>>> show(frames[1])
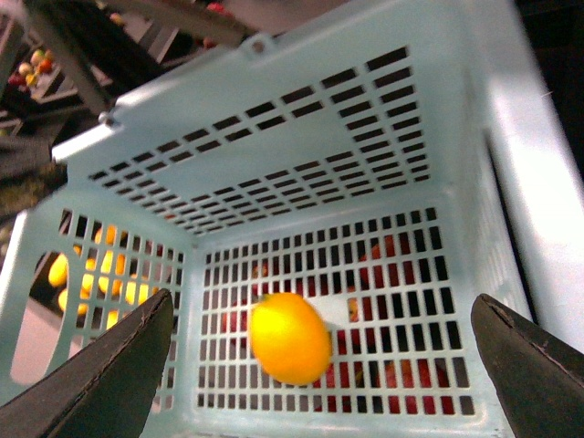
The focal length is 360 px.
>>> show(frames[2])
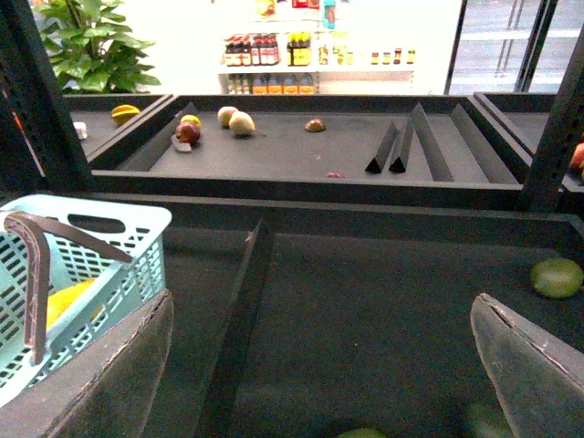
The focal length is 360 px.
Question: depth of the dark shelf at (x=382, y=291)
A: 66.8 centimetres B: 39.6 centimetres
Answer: A

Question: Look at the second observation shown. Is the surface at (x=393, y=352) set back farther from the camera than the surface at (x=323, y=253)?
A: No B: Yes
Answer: A

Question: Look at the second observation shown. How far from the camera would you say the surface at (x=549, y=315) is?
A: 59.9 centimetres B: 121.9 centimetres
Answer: A

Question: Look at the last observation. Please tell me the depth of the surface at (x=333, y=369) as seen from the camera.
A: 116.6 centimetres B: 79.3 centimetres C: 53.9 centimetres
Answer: C

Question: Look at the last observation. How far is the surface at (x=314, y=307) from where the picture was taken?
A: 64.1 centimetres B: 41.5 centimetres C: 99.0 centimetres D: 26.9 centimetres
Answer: A

